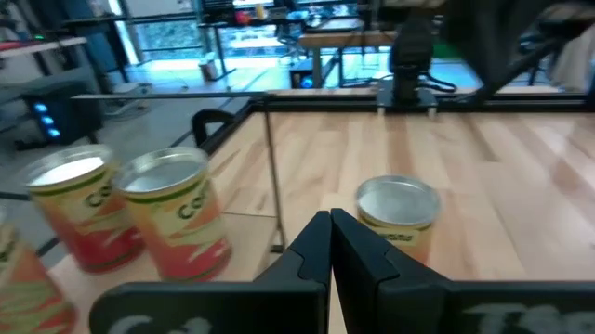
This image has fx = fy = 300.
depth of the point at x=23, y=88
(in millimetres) The point at x=23, y=88 sits about 2605 mm away.
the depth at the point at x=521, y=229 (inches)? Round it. Around 14 in.
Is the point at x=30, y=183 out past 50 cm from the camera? no
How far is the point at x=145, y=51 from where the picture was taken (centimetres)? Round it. The camera is 450 cm from the point at x=145, y=51.
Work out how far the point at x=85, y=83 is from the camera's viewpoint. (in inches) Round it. Close to 114 in.
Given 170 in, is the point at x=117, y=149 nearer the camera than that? yes
